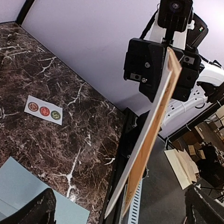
1. Answer this for the image: pixel (142, 111) closer to the camera than pixel (223, 59)?
Nope
2. Answer this for the image: pixel (214, 153) closer to the camera than pixel (146, 189)?
Nope
3. Answer this for the image: pixel (126, 25) closer to the camera than pixel (106, 73)?
Yep
4. Guess how far pixel (15, 193) is from the lens. Measure in inches.
9.6 inches
5. Measure how far pixel (223, 59) and pixel (214, 153) are from each other. Measure in inches.
124.2 inches
